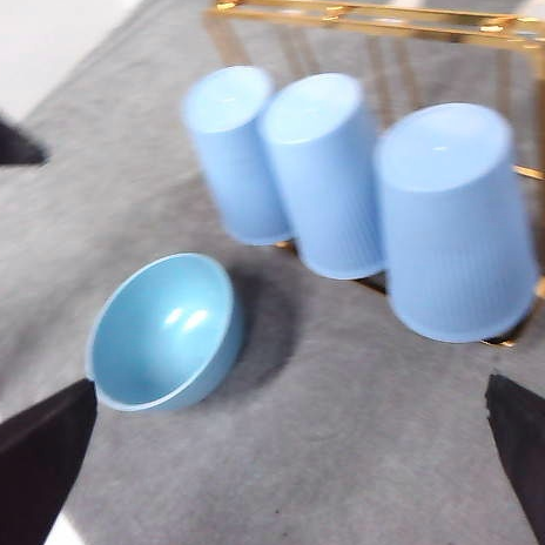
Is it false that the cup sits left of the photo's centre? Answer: yes
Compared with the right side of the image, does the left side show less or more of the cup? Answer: less
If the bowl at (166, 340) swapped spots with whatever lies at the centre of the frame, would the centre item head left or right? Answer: left
